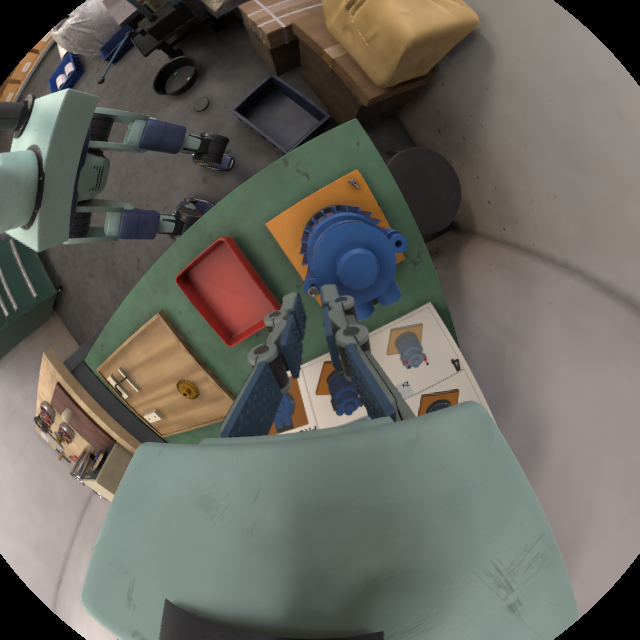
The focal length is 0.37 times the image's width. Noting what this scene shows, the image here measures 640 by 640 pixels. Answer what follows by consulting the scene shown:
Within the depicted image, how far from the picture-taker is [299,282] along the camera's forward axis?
0.393 meters

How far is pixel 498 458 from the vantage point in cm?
2.9

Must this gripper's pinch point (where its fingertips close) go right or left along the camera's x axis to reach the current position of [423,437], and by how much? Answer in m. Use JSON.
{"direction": "right", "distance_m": 0.025}

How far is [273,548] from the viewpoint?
0.025 metres

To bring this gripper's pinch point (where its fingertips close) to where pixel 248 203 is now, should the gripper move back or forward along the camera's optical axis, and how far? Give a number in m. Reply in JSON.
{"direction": "forward", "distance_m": 0.159}

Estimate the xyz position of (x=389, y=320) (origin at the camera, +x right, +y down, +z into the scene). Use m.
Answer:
(0.129, 0.001, 0.430)

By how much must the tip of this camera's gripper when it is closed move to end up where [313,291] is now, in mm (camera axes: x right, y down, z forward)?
(-1, -21, 41)

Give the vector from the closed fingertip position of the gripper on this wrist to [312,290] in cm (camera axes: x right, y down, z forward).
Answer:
(-0.1, -2.2, 4.1)

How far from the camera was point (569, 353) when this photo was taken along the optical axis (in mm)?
299

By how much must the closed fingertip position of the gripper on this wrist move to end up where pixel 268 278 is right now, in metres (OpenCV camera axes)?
(-0.081, -0.065, 0.218)

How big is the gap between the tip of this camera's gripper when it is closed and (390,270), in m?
0.091

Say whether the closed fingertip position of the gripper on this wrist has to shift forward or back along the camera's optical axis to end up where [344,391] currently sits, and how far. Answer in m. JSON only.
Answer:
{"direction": "forward", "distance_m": 0.235}

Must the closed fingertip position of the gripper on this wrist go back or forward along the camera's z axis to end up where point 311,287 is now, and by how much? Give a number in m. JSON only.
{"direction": "forward", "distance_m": 0.036}

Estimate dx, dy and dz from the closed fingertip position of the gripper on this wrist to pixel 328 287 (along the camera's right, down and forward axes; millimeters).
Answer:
(11, -19, 2)

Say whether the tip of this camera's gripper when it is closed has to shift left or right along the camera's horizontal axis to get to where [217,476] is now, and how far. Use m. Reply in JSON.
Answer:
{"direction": "left", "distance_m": 0.016}

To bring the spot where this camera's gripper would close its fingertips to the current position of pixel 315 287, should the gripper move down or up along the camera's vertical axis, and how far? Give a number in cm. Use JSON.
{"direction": "up", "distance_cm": 2.4}

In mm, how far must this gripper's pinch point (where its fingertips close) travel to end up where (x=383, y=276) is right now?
85
